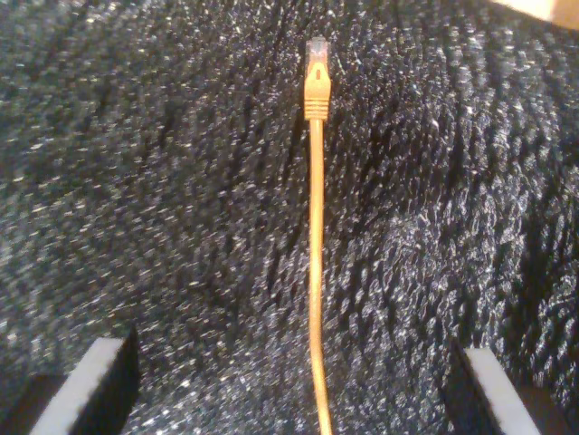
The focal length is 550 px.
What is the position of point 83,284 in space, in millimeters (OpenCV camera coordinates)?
(-108, 35, 283)

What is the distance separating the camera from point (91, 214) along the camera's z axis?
10.86 inches

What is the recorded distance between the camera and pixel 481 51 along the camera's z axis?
0.267m

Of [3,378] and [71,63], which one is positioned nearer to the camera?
[71,63]

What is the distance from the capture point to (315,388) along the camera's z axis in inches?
11.76

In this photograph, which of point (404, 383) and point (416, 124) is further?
point (404, 383)

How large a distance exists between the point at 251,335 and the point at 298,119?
0.379 feet

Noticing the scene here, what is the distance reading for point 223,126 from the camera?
26.9cm

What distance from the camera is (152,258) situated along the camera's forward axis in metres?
0.282

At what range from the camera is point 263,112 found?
0.878 feet

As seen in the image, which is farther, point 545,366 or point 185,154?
point 545,366

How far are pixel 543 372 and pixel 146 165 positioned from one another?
0.772 feet

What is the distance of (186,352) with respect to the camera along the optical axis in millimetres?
293

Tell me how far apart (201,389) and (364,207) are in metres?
0.130

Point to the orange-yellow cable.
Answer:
(316, 272)

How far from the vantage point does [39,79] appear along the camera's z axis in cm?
26.2

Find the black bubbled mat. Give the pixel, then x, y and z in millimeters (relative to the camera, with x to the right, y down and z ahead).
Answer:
(136,180), at (-79, -17, 273)

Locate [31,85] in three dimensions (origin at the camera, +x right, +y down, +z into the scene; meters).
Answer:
(-0.125, -0.061, 0.263)

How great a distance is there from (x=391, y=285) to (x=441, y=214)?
45 mm
